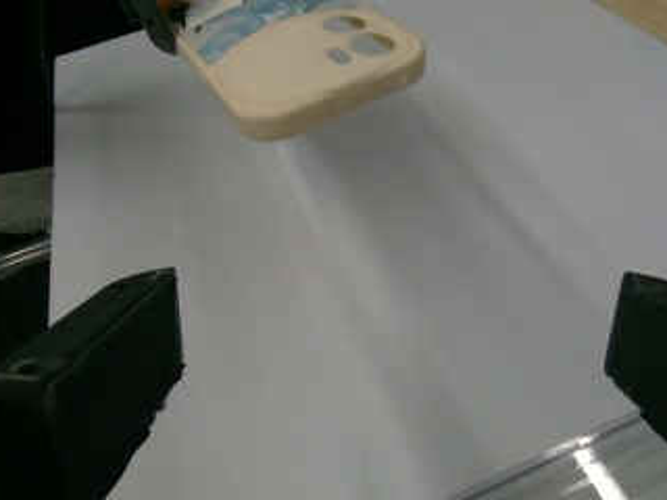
Which is nearer to us in this shot, pixel 542,186 or pixel 334,107?
pixel 334,107
In three-dimensional space, how far apart are pixel 238,138 and the case at 309,63? I need it in cm.
approximately 21.4 centimeters
At what distance from the camera does pixel 99,148 appear? I need it in cm.
approximately 40.4 centimeters
Pixel 322,215 and the case at 309,63: which one is nearer to the camera?
the case at 309,63
What's the camera's distance to pixel 59,76? I need it in cm.
approximately 49.7 centimeters
